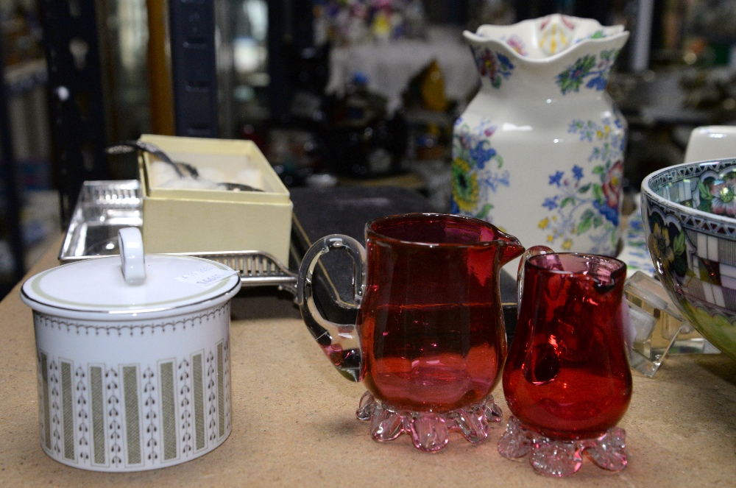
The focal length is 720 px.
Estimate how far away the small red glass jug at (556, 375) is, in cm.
40.4
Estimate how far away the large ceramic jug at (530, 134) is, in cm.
69.9
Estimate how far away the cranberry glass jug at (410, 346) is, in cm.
41.7
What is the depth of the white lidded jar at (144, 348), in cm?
39.9
